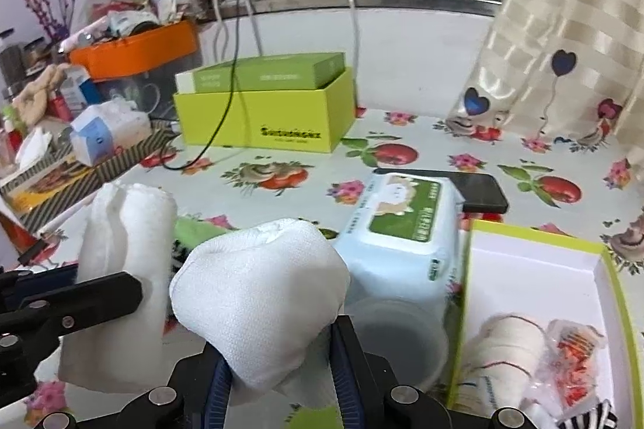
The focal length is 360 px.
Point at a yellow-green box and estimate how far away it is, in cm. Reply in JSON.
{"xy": [287, 120], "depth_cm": 49.9}
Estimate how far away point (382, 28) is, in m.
0.513
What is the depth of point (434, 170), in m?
0.417
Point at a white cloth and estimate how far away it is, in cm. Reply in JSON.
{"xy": [258, 291], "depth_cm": 10.3}
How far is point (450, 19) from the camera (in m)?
0.443
